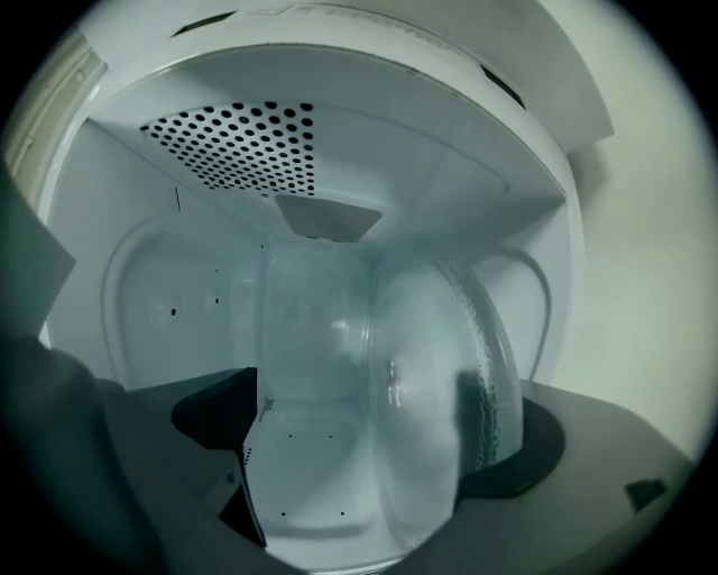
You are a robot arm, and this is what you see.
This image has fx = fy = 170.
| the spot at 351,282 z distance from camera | 260 mm |
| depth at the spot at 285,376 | 249 mm |
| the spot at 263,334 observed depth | 239 mm |
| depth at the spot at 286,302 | 245 mm |
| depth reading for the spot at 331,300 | 258 mm |
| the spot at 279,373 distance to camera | 248 mm |
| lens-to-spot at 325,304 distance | 257 mm |
